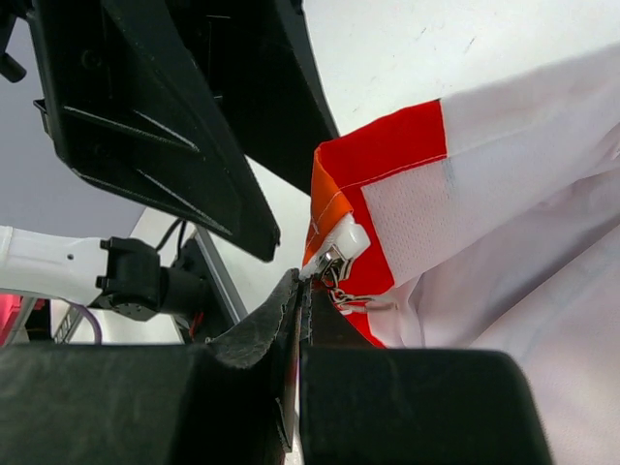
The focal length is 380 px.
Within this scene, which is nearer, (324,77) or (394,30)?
(394,30)

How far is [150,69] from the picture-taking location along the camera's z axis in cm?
9.6

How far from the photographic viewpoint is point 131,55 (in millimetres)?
100

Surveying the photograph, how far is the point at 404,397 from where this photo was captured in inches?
1.22

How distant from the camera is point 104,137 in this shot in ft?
0.391

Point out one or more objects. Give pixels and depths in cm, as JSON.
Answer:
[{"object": "zip slider", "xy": [334, 254], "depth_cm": 12.8}]

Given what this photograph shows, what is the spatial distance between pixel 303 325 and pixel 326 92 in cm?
43.4

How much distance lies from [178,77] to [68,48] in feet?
0.123

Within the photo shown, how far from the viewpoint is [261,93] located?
0.475ft

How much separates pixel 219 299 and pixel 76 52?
422 mm

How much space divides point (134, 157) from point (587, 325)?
0.245 meters

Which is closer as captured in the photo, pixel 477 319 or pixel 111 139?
pixel 111 139

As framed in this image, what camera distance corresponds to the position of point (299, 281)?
0.419 feet

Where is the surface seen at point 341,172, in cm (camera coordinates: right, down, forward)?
(0.8, -2.0, 13.5)

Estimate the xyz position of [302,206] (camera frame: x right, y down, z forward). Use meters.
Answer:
(-0.018, -0.028, 0.446)

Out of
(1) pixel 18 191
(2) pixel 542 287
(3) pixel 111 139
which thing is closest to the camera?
(3) pixel 111 139

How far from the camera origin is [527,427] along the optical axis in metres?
0.030

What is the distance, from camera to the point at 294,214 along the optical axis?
452 mm
